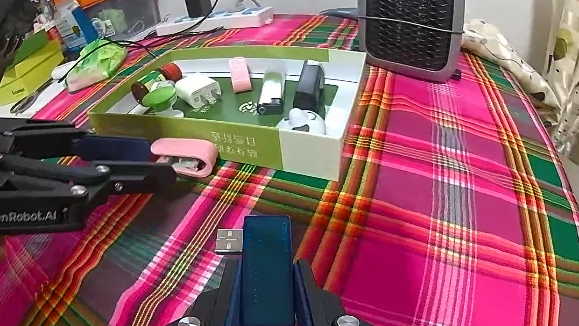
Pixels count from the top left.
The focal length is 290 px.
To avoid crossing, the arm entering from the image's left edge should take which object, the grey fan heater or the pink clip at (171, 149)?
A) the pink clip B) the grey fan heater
A
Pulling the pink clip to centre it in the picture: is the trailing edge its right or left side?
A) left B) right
A
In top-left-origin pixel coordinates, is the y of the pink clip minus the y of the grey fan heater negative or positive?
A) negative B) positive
B
